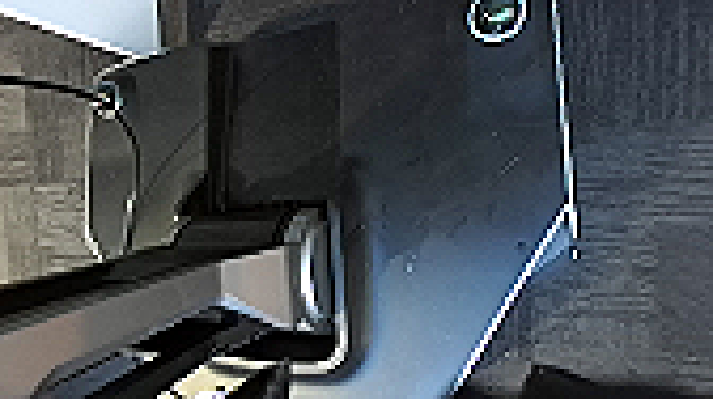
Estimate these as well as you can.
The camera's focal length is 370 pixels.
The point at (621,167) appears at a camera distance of 58.1cm.
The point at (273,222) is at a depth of 37.3cm.
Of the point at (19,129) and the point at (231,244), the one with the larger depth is the point at (19,129).
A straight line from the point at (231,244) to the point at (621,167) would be 59.7cm long.
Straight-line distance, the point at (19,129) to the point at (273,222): 107.7cm.
